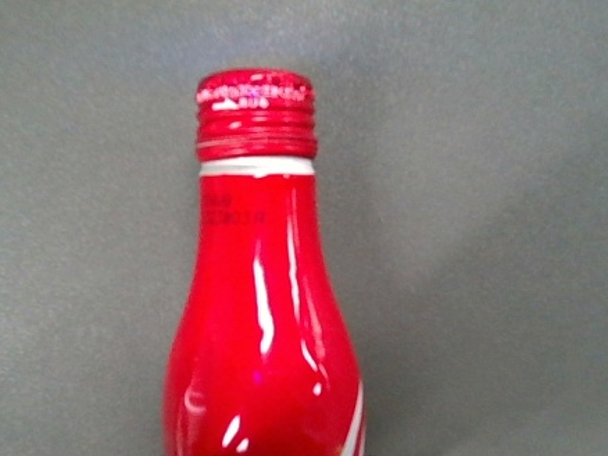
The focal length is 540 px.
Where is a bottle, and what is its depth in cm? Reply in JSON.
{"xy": [263, 403], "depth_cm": 11.1}
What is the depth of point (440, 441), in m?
0.171
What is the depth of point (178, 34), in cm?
14.5
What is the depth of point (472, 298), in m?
0.163
